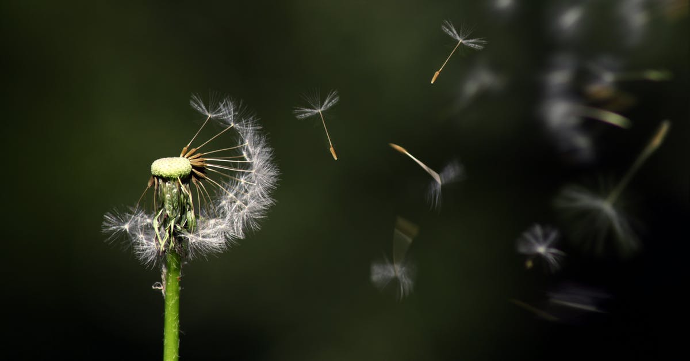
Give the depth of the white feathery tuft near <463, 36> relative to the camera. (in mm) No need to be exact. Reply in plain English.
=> Along the camera's viewing axis, the white feathery tuft near <463, 36> is 195 mm out.
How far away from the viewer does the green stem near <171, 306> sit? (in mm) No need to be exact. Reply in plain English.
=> From where the picture was taken, the green stem near <171, 306> is about 158 mm away.
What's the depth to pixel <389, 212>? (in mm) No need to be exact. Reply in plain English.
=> The camera sees pixel <389, 212> at a depth of 283 mm.
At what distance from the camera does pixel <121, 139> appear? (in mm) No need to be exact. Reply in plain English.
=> In camera coordinates, pixel <121, 139> has a depth of 279 mm.
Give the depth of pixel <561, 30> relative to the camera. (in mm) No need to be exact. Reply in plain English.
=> The depth of pixel <561, 30> is 270 mm.
